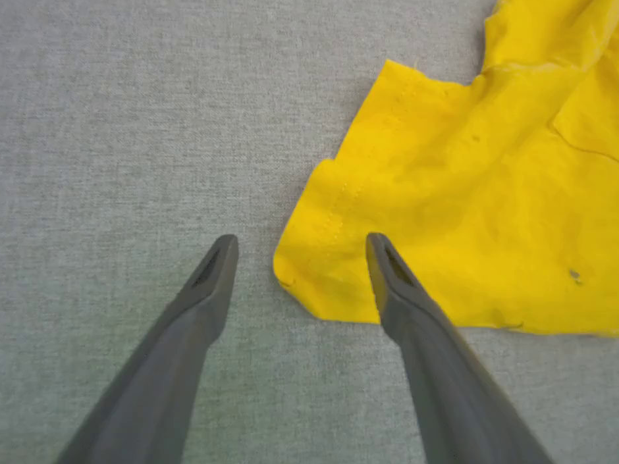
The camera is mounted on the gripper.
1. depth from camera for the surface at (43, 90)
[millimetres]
120 millimetres
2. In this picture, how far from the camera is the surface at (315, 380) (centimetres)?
11.8 centimetres
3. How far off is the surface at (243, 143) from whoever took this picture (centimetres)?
13.2 centimetres
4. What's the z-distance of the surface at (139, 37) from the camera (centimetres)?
13.5 centimetres
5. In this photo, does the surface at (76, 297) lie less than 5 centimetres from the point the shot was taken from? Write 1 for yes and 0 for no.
0
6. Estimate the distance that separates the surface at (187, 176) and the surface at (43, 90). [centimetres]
7.1 centimetres
